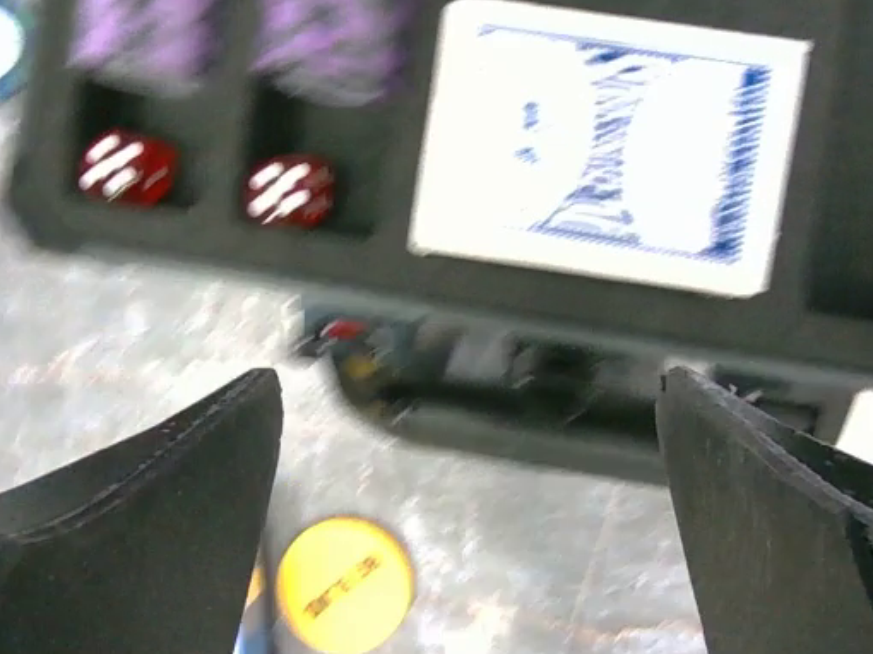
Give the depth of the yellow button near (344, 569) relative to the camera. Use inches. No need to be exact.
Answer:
10
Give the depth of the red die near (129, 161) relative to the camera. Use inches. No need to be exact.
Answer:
8
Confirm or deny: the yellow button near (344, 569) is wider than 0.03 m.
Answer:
Yes
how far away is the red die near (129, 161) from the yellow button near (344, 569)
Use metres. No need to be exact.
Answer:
0.15
